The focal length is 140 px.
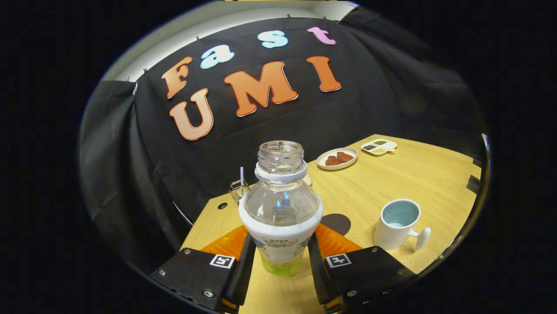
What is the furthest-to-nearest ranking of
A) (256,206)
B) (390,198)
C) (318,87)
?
(318,87) → (390,198) → (256,206)

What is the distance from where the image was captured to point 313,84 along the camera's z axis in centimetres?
65.8

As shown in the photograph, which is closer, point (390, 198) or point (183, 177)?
point (390, 198)

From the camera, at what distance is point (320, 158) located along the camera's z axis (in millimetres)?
694

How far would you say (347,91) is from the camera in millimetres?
698

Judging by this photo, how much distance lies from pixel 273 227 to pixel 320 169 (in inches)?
22.43

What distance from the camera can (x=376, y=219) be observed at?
0.26 meters

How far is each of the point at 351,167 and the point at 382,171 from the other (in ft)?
0.47

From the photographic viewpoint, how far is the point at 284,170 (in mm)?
79

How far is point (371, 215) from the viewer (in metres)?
0.28

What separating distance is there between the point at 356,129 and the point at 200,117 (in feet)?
2.90

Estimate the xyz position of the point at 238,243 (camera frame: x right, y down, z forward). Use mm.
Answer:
(-36, 75, 95)

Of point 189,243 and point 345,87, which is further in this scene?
point 345,87

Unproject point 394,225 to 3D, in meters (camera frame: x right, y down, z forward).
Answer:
(0.238, 0.153, 0.205)

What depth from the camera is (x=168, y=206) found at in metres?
0.60

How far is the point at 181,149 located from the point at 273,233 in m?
0.78

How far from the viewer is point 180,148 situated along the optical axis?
2.059ft

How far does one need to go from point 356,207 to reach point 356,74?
3.024 ft

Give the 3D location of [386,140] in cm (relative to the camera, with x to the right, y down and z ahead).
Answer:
(58.1, -14.5, 63.9)

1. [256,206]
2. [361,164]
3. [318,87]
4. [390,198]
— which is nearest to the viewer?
[256,206]

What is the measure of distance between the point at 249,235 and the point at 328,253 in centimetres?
6.9

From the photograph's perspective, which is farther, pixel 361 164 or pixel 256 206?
pixel 361 164

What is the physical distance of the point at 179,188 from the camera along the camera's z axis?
674mm
